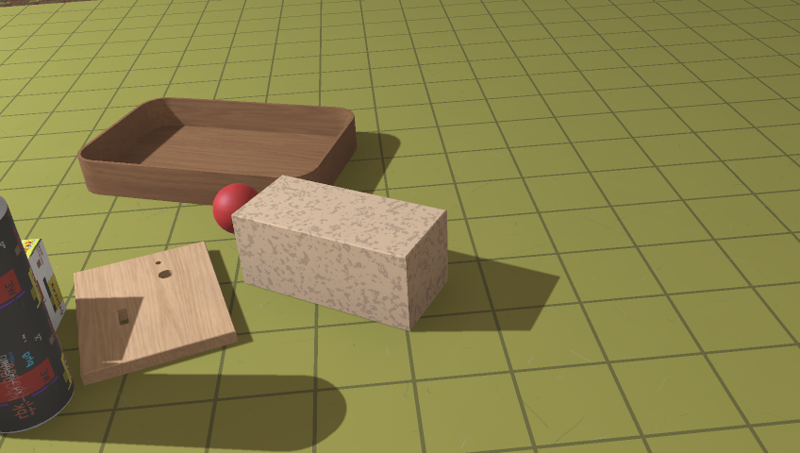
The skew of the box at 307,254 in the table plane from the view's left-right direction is 27 deg.
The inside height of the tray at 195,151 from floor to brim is 3.0 cm.
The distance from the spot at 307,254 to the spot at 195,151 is 27.9 cm.
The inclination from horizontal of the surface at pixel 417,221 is 0 deg.
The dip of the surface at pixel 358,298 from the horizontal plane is 90 deg.
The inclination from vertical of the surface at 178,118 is 0 deg.
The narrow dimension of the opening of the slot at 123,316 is 0.6 cm.
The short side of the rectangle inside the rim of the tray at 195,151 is 13.7 cm.
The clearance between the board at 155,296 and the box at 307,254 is 1.8 cm.
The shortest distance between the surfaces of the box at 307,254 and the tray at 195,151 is 4.2 cm.
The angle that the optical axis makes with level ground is 32 deg.
